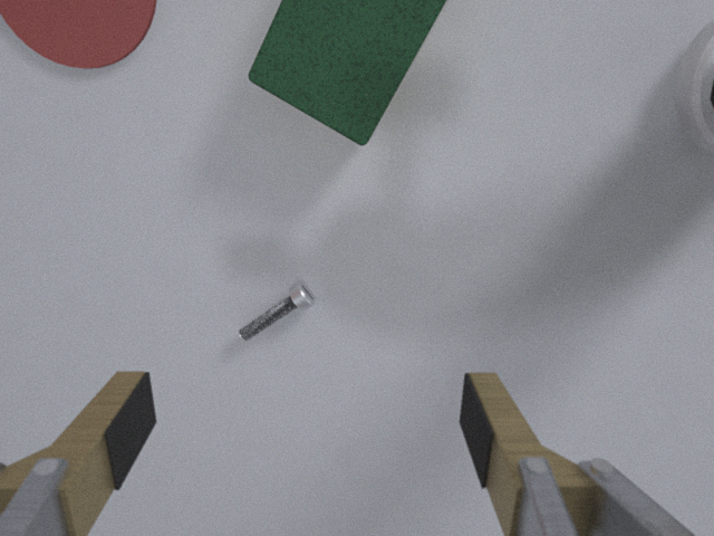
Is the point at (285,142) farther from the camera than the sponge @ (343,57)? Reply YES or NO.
YES

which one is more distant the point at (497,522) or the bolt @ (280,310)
The point at (497,522) is the farther one.

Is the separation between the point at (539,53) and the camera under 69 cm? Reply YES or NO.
YES

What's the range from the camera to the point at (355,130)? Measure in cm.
27.0 cm.

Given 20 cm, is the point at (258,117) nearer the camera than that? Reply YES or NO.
NO

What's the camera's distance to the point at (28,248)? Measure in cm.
It's roughly 33.7 cm from the lens.

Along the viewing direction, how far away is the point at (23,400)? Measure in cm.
Estimated at 37.8 cm.

